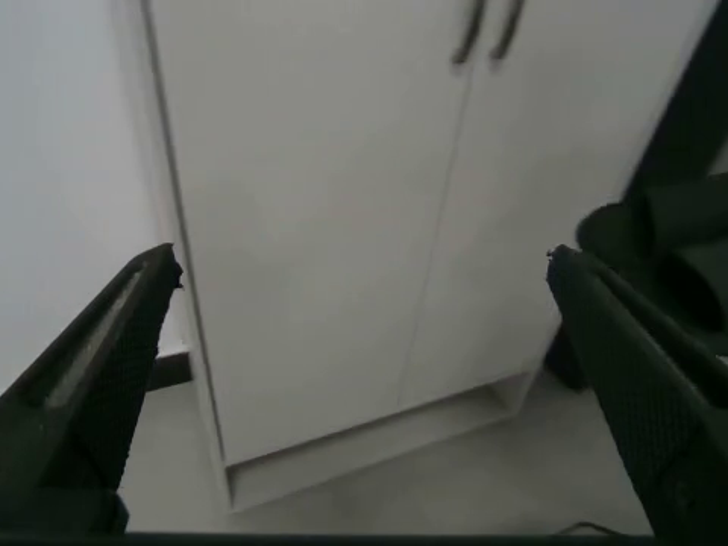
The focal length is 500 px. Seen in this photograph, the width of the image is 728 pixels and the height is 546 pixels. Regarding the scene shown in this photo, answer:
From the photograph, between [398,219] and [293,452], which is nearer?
[398,219]

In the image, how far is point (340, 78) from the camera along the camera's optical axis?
0.403 m

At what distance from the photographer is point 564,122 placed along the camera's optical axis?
548 mm

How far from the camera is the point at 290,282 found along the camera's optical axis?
510mm

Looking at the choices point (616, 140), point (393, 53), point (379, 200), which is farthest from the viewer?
point (616, 140)

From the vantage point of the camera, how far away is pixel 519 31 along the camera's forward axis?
0.456 m

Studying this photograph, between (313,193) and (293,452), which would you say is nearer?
(313,193)

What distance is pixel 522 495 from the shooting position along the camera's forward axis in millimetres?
861

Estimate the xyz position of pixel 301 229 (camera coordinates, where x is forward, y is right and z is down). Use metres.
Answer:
(0.475, -0.063, -0.042)

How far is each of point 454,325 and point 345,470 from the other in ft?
1.099

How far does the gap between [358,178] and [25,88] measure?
424mm

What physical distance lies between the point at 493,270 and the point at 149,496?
62.8cm

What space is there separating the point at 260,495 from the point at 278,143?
0.599 m

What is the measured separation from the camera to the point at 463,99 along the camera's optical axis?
473mm

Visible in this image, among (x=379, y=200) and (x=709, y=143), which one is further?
(x=709, y=143)

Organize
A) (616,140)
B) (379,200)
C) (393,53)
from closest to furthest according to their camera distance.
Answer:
(393,53)
(379,200)
(616,140)

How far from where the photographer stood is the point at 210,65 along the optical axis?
349mm

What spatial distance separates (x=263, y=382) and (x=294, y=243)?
0.203 m

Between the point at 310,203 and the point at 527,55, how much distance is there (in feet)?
0.808

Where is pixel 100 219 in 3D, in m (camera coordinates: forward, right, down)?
(0.676, -0.378, -0.077)

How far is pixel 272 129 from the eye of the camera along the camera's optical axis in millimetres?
400

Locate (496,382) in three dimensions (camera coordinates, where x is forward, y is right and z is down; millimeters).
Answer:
(977, 253, 213)

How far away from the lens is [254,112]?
0.385m
